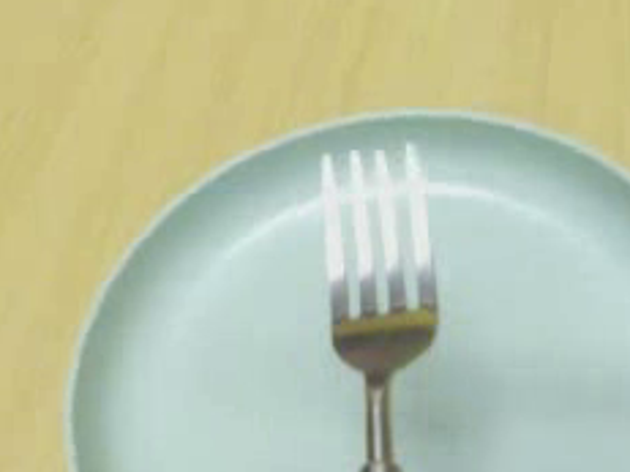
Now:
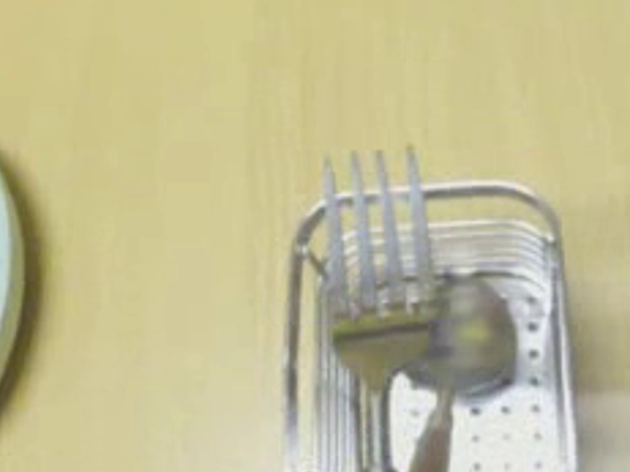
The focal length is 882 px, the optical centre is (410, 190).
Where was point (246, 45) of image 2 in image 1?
out of view
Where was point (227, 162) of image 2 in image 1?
out of view
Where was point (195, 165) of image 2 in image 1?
out of view
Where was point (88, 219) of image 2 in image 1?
out of view
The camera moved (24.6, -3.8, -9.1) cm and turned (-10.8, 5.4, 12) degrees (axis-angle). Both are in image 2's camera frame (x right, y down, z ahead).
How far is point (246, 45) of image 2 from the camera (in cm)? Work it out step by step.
Same point in image 1: out of view, so can't triangulate
Depth by eye ≈ 40.9 cm
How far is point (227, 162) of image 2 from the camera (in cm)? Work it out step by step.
Same point in image 1: out of view, so can't triangulate
Depth by eye ≈ 38.2 cm
